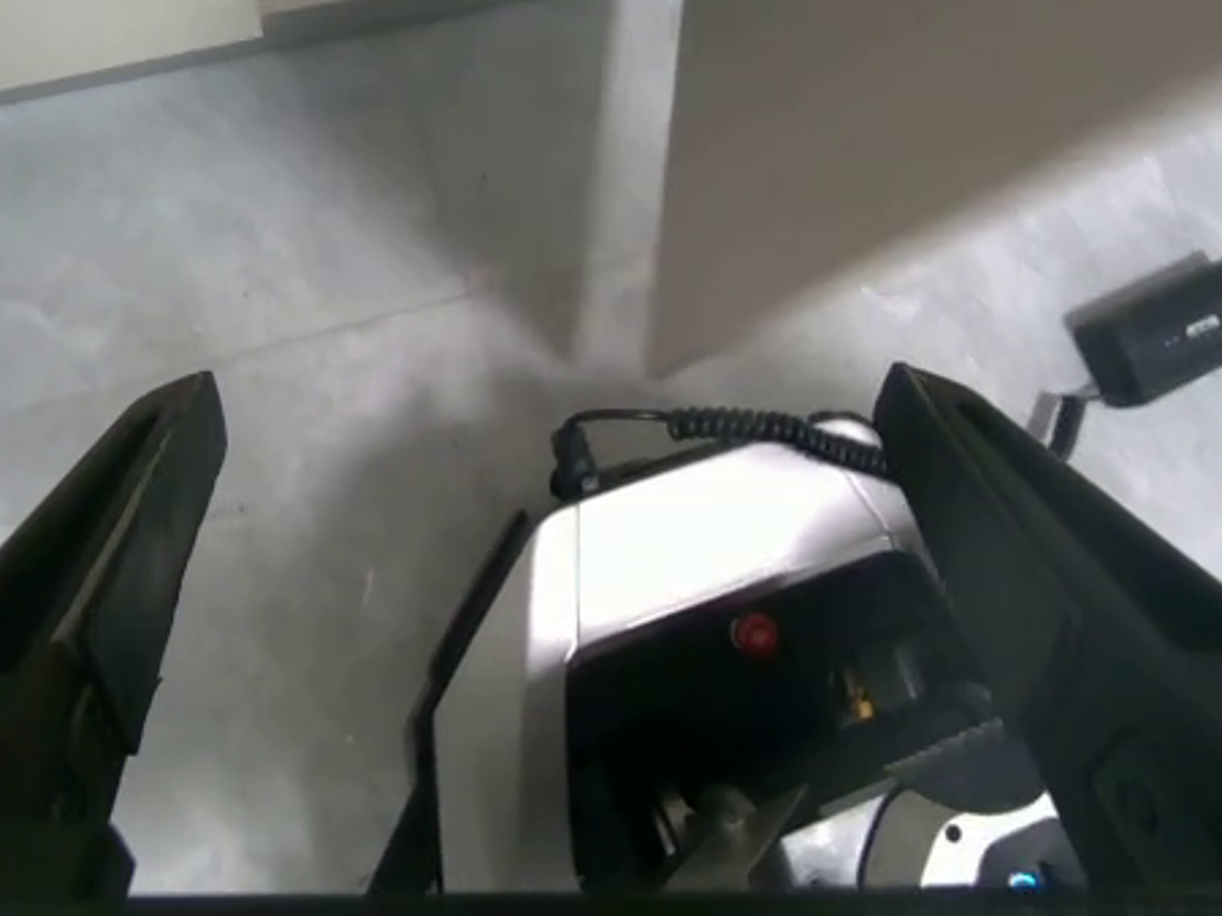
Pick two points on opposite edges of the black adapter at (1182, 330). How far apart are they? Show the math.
True span ~ 11.7 cm
Edge pixels: (1157, 274), (1203, 375)
Span in the image = sqrt((1203 - 1157)**2 + (375 - 274)**2) = 111 px
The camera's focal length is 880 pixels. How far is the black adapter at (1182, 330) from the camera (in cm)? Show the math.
Depth = focal length * true span / span in the image = 880 * 11.7 / 111 = 92.8 cm
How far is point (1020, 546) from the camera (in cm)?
9.9
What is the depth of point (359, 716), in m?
0.79
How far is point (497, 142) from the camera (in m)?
0.86
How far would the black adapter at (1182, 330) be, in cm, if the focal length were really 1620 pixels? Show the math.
Depth = focal length * true span / span in the image = 1620 * 11.7 / 111 = 170.8 cm
